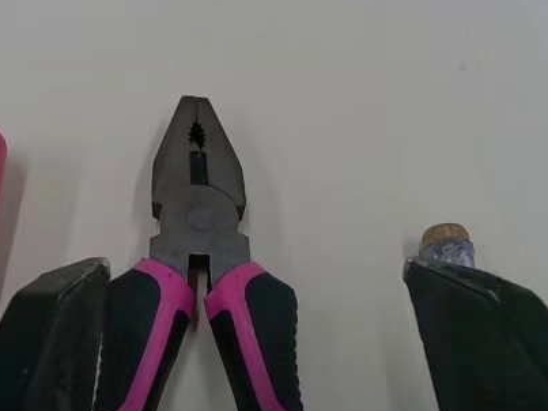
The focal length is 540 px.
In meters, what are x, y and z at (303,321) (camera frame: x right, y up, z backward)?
(0.008, -0.032, -0.149)

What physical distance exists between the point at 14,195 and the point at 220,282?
0.07m

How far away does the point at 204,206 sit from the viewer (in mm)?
143

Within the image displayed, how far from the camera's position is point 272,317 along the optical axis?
0.406 ft

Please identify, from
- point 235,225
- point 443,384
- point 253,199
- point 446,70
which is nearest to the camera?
point 443,384

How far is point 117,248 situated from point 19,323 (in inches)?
3.22

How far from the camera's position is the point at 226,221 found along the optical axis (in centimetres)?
14.1

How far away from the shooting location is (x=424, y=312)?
0.325ft

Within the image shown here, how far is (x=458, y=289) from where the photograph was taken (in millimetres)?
86

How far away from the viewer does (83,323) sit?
8.2cm

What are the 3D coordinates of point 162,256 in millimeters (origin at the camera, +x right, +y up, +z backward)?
(-28, -13, -133)

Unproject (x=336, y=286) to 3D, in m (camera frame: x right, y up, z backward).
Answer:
(0.018, -0.024, -0.157)

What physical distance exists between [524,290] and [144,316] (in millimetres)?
76

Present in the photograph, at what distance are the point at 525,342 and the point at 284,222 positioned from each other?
0.324 feet

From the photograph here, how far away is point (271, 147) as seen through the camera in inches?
7.04

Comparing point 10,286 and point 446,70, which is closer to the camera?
point 10,286

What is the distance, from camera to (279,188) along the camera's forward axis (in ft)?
0.56

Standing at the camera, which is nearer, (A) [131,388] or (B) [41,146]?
(A) [131,388]

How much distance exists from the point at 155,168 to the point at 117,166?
19 millimetres

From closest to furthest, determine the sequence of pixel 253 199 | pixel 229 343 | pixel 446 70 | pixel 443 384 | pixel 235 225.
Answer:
pixel 443 384 < pixel 229 343 < pixel 235 225 < pixel 253 199 < pixel 446 70

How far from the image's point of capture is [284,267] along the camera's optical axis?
15.7 cm
